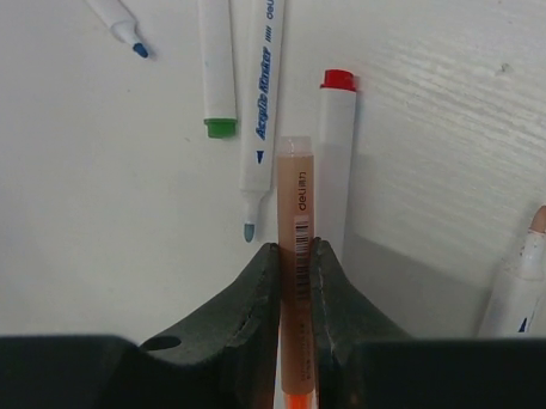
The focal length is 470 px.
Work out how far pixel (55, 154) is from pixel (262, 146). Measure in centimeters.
14.2 cm or so.
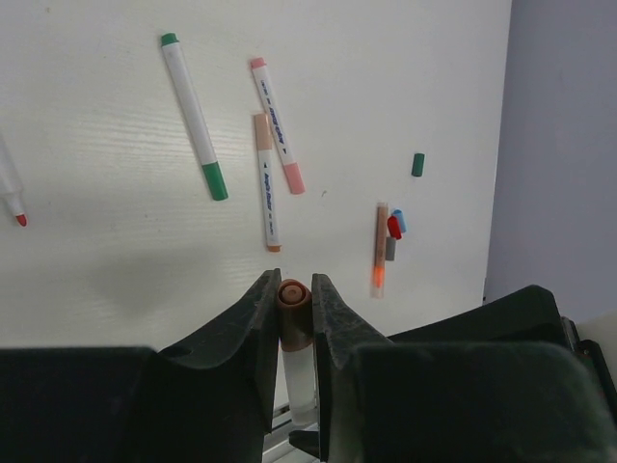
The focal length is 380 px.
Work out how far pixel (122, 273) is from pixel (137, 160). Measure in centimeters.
7.9 cm or so.
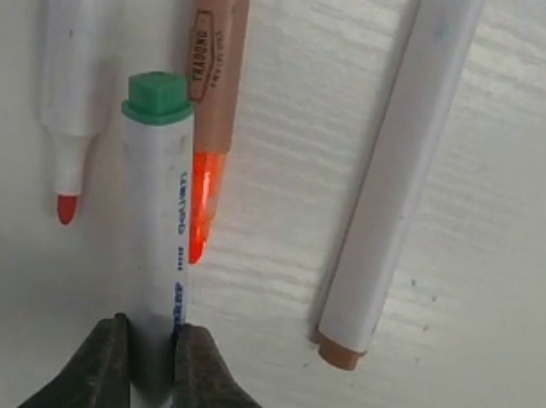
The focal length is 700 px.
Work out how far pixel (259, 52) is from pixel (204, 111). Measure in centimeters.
1.8 cm or so.
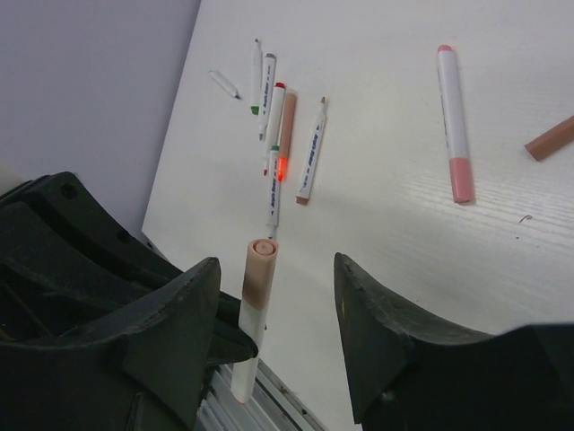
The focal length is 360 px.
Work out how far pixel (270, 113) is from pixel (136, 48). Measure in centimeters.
38.0 cm or so.
